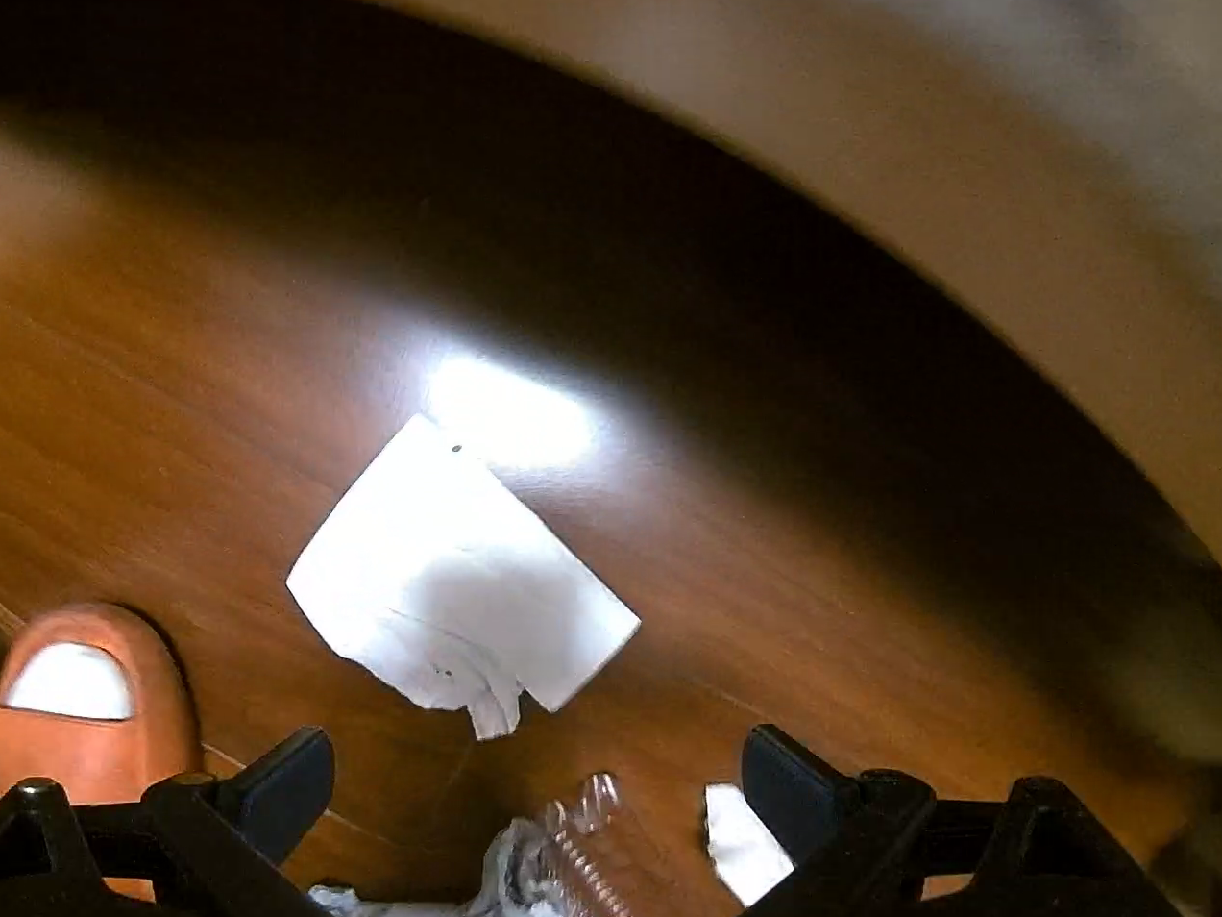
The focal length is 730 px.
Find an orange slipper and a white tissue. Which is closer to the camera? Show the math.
Orange slipper: at (106, 758), depth ≈ 27.1 cm
White tissue: at (431, 581), depth ≈ 31.3 cm
Depths: 27.1 < 31.3
Answer: orange slipper
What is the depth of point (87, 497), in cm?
30.5
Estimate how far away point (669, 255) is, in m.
0.294
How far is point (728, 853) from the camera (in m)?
0.336
